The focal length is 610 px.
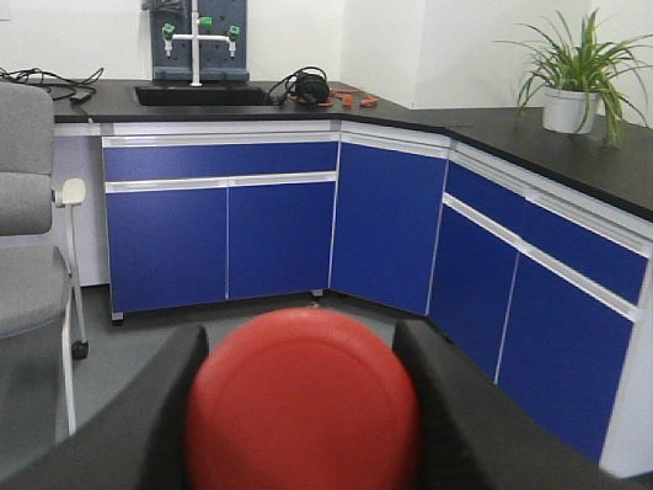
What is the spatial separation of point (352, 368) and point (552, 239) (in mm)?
1557

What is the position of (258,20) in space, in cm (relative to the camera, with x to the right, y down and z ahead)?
(-28.7, -95.5, 252.7)

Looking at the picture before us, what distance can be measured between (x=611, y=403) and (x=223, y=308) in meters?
1.34

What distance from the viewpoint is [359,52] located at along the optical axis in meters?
2.52

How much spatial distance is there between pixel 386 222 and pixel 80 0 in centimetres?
145.1

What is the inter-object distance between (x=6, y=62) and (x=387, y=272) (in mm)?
1657

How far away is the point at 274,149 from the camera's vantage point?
202.6 centimetres

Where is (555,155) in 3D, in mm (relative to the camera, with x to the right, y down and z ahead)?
(608, -239, 1638)

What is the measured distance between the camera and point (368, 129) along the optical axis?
2.04 metres

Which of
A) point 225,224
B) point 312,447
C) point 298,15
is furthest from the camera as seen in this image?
point 298,15

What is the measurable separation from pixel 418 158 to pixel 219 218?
0.70 metres

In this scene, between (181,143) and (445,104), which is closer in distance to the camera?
(181,143)

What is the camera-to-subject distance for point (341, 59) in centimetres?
271.0

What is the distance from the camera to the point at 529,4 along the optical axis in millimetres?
2155

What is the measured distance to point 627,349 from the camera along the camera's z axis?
136.8cm

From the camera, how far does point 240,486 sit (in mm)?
94

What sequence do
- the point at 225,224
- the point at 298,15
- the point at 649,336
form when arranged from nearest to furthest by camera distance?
the point at 649,336
the point at 225,224
the point at 298,15

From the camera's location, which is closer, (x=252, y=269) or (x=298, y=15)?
(x=252, y=269)

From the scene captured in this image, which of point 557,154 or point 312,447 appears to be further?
point 557,154

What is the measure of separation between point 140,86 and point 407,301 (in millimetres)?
1291

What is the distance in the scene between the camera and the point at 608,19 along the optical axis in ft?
7.11

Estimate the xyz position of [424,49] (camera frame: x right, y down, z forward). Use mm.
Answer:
(341, -678, 2093)

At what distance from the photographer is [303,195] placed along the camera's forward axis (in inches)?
83.75
